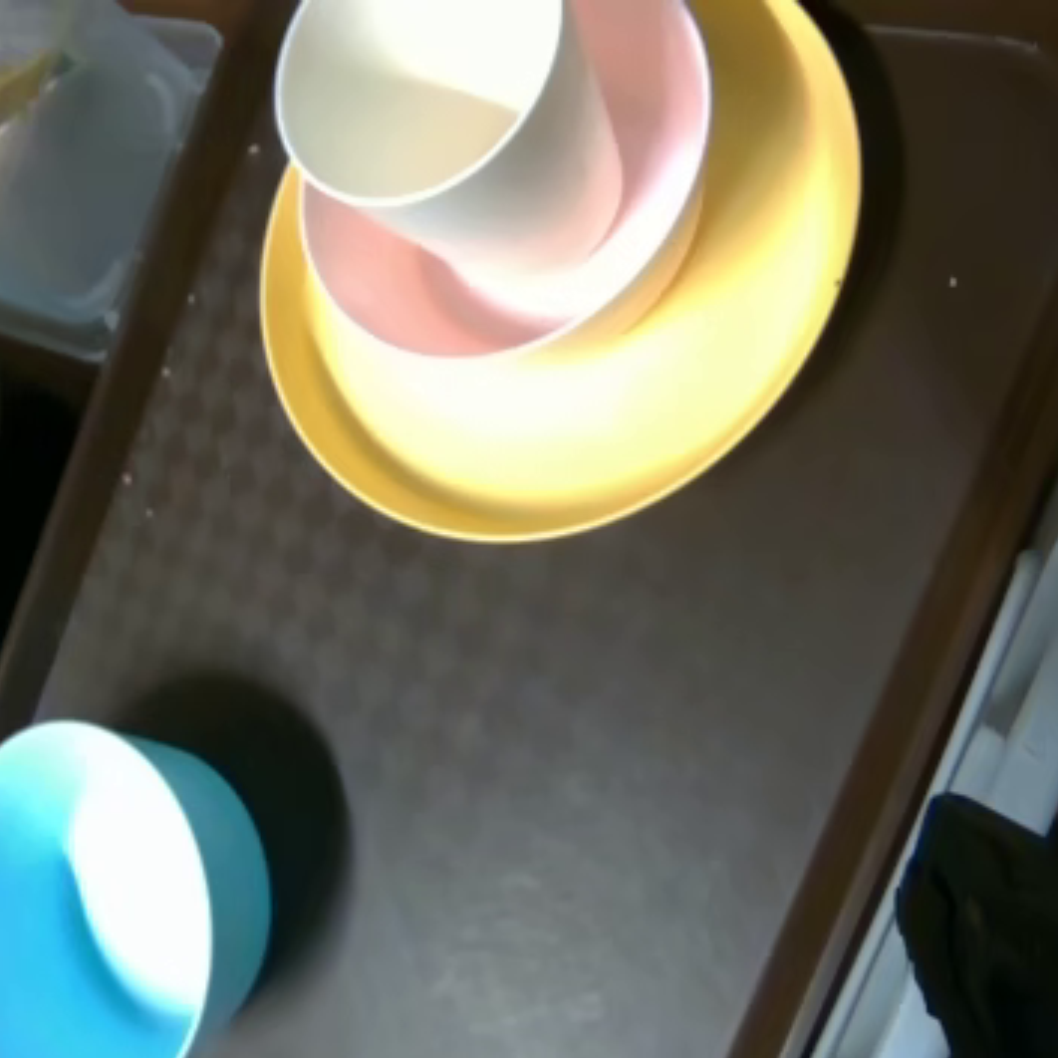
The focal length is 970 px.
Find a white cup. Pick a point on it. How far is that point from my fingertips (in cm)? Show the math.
Where the fingertips would meet: at (410, 890), depth ≈ 9.5 cm
White cup: at (437, 94), depth ≈ 23.1 cm
Ahead = object depth - fingertip depth = 23.1 - 9.5 = 13.6 cm
Right of the fingertips ≈ 0.6 cm
Down from the fingertips ≈ -14.0 cm
Total distance = sqrt(ahead^2 + right^2 + down^2) = sqrt(13.6^2 + 0.6^2 + (-14.0)^2) = 19.5 cm
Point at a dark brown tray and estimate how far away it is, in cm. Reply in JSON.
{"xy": [632, 706], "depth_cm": 27.0}
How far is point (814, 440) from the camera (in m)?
0.255
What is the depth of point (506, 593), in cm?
29.2
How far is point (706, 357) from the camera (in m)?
0.269
